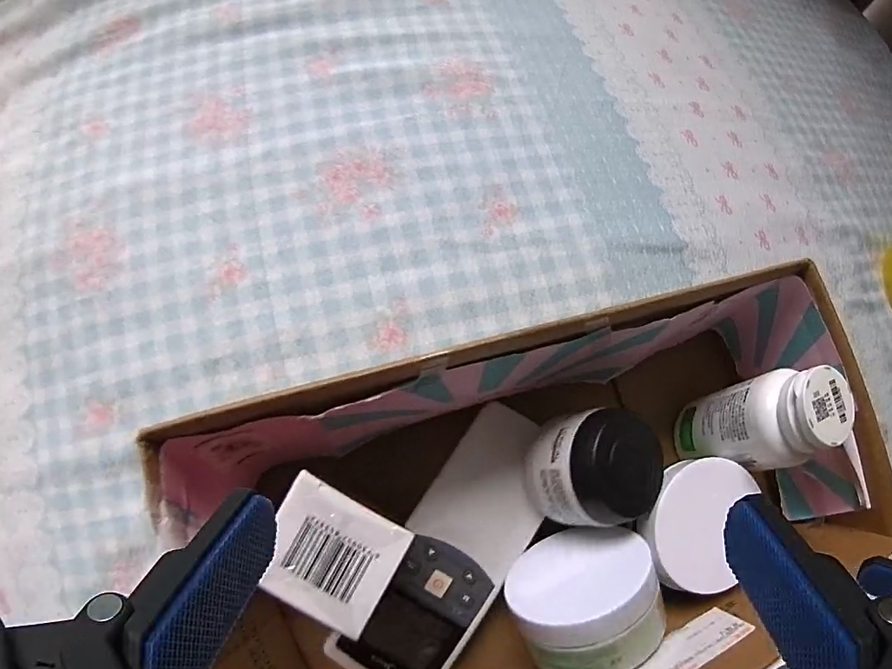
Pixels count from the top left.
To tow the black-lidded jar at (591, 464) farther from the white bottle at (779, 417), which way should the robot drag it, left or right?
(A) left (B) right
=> A
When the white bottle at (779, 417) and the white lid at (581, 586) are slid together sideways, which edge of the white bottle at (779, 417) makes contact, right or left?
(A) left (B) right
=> A
